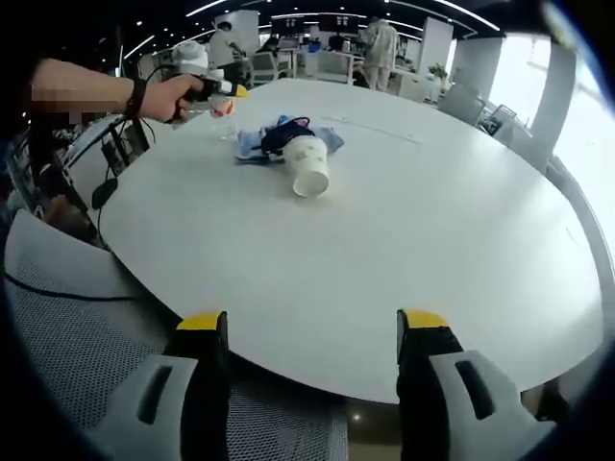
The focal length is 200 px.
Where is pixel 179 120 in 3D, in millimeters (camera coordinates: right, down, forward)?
(-237, -193, 273)

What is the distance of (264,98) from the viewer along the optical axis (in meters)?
0.660

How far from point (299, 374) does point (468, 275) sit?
0.257 metres

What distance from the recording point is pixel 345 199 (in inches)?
12.05

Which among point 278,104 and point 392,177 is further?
point 278,104

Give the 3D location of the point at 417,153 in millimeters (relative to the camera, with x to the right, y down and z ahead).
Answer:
(261, -182, 425)

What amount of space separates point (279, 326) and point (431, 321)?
15.0cm

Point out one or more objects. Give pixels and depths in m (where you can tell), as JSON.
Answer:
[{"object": "clear bottle", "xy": [221, 108]}, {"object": "black cord", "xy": [281, 134]}, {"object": "white paper cup", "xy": [309, 165], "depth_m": 0.271}]

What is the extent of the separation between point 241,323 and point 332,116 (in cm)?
56.2

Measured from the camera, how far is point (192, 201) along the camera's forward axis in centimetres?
29.6

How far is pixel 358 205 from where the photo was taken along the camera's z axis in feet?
0.980

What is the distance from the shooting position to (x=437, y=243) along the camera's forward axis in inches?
10.13

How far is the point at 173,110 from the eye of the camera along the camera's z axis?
23.4 centimetres

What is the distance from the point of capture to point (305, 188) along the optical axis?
291 mm

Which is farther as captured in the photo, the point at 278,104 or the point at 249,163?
the point at 278,104

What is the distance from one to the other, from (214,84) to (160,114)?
116 millimetres

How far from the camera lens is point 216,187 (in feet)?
1.040

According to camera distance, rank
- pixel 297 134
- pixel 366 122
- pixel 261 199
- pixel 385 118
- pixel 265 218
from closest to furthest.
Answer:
pixel 265 218
pixel 261 199
pixel 297 134
pixel 366 122
pixel 385 118
